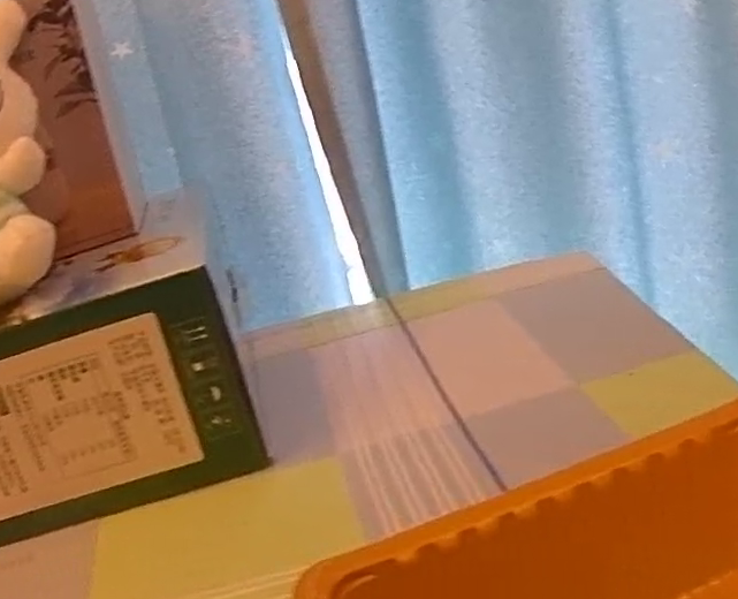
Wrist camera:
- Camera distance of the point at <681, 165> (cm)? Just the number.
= 71.8
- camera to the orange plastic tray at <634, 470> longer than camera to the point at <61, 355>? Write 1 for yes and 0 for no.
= 0
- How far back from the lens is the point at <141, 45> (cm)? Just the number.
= 69.8
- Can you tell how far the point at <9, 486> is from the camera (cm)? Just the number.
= 46.4
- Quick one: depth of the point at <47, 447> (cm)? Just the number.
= 46.2
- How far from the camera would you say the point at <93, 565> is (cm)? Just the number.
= 43.5
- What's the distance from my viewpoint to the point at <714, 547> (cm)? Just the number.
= 32.5
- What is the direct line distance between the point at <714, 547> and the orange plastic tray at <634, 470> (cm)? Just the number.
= 5.4
